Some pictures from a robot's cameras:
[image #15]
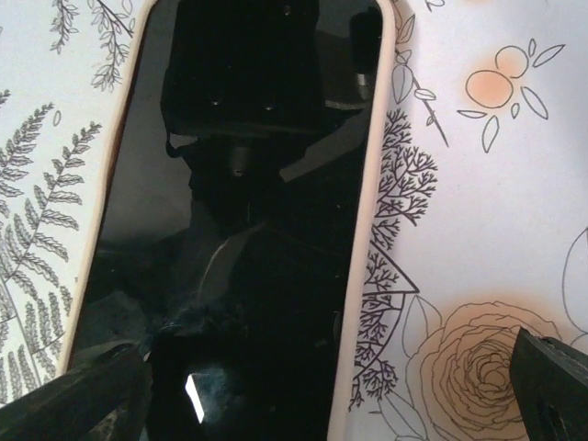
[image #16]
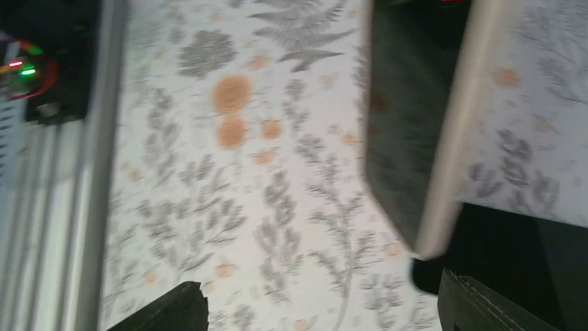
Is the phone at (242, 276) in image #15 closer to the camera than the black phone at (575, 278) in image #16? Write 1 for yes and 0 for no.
1
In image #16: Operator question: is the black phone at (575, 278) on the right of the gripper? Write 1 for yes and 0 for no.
1
